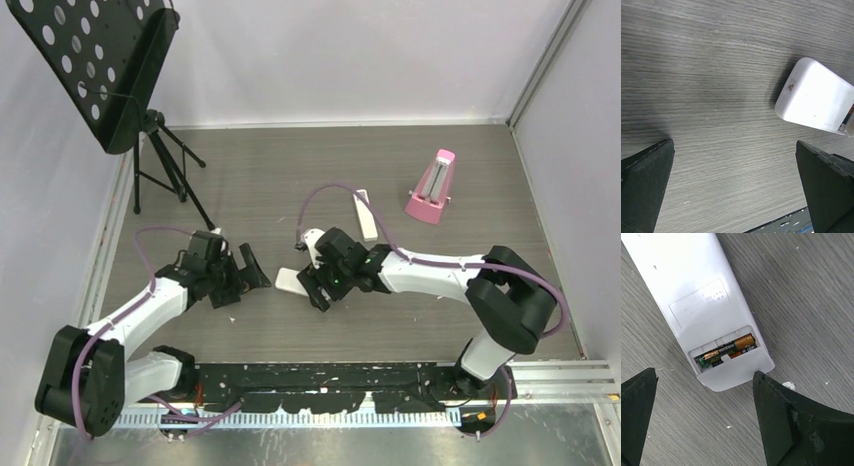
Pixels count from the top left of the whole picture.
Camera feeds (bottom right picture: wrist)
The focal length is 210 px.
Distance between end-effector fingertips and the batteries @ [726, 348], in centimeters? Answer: 2.4 cm
